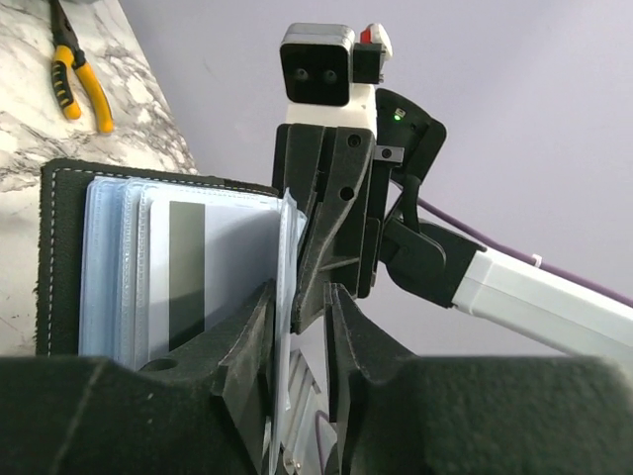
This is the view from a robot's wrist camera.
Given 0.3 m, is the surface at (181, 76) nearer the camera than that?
no

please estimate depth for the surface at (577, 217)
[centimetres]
56.7 cm

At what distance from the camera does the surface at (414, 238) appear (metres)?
0.287 m

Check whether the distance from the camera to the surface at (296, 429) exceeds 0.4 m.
yes

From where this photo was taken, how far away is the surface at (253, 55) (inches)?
23.3 in

